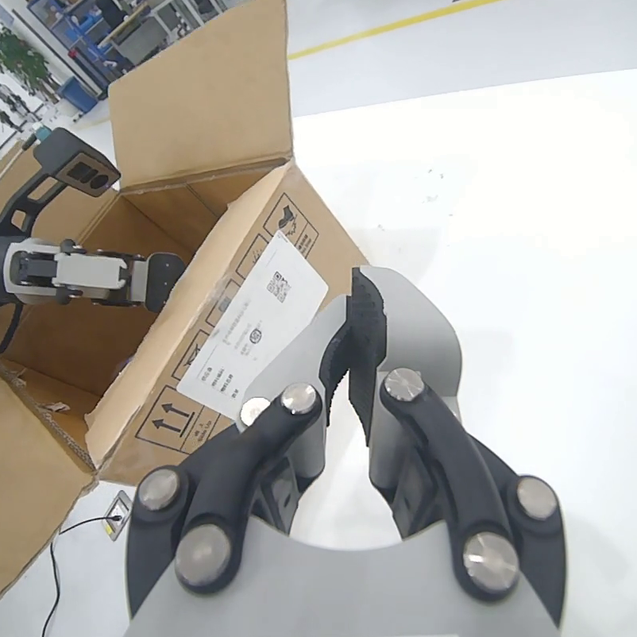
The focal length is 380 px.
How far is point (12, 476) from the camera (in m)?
0.213
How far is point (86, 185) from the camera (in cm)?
33.4
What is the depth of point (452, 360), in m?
0.091
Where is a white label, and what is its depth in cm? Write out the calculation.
Location: (283, 290)
Endpoints: (207, 406), (305, 259)
Apparent span = √((305 − 207)² + (406 − 259)²) = 177 px
Real span ≈ 11.4 cm
Distance from the camera = focal length × real span / apparent span = 380 × 11.4 / 177 = 24.5 cm
